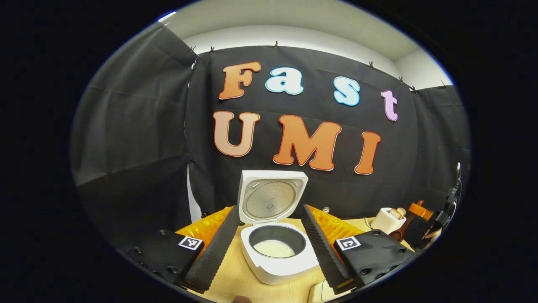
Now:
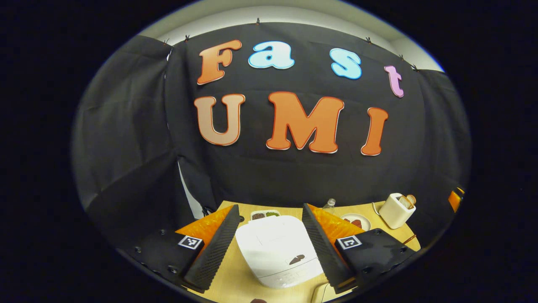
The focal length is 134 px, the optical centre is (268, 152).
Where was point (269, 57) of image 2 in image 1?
[283, 82]
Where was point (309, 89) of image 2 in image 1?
[313, 114]
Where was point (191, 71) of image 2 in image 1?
[213, 84]
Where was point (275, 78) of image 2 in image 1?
[286, 102]
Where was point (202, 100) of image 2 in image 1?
[221, 114]
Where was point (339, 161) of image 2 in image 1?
[335, 178]
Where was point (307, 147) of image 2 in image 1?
[307, 164]
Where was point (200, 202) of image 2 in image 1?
[201, 208]
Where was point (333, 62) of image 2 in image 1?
[335, 90]
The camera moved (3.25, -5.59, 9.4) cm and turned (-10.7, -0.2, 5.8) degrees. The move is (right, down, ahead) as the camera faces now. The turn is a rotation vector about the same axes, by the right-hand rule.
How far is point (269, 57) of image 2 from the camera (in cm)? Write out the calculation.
Match in image 1: (283, 82)
Lens distortion: too large to triangulate
Depth by eye ~ 48.8 cm
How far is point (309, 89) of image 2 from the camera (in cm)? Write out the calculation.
Match in image 1: (313, 114)
Lens distortion: too large to triangulate
Depth by eye ~ 52.1 cm
